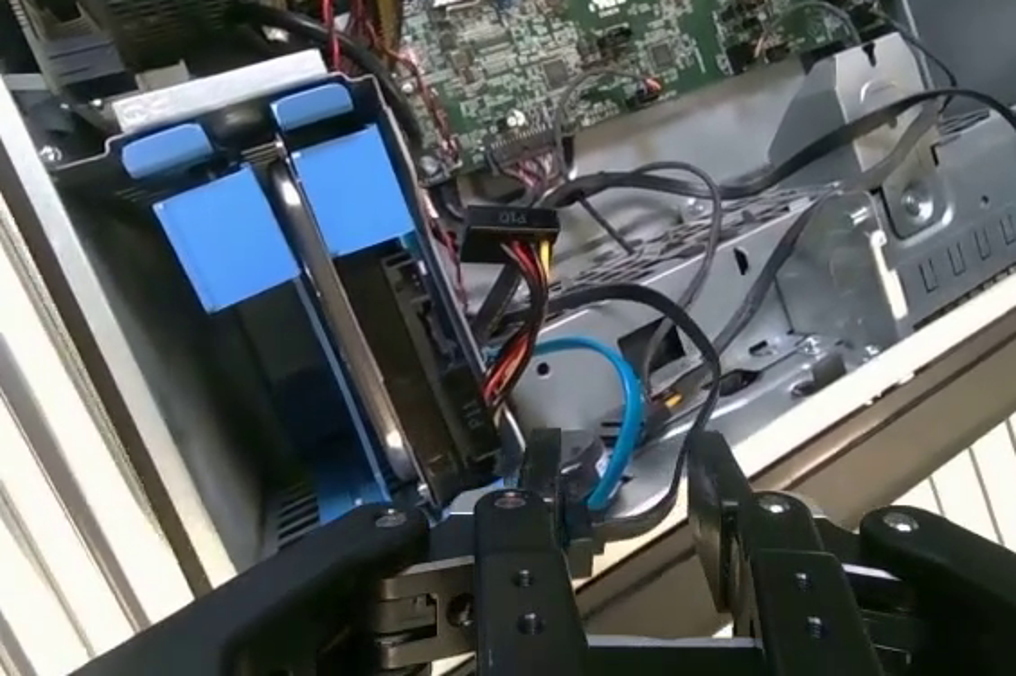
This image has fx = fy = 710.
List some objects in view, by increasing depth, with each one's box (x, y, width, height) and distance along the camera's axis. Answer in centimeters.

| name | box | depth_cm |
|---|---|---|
| black power connector | [460, 205, 99, 59] | 17.3 |
| blue cable | [532, 336, 112, 176] | 18.9 |
| black cable | [471, 160, 250, 185] | 19.9 |
| black cable | [225, 2, 198, 147] | 21.8 |
| black cable | [635, 162, 88, 234] | 26.3 |
| black cable | [714, 196, 113, 156] | 26.7 |
| black cable | [428, 180, 38, 45] | 31.9 |
| black cable | [550, 67, 97, 111] | 33.0 |

